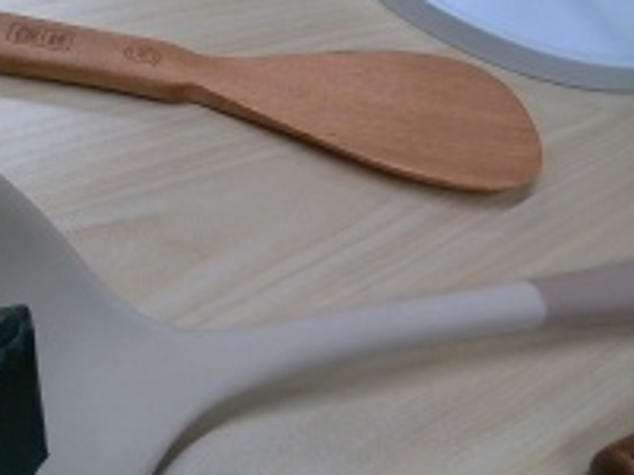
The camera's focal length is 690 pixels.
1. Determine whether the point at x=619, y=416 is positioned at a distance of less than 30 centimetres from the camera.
yes
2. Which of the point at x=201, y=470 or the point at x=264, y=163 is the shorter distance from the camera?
the point at x=201, y=470
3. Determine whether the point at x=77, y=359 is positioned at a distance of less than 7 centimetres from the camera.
no
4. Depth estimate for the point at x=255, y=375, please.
~17.0 centimetres
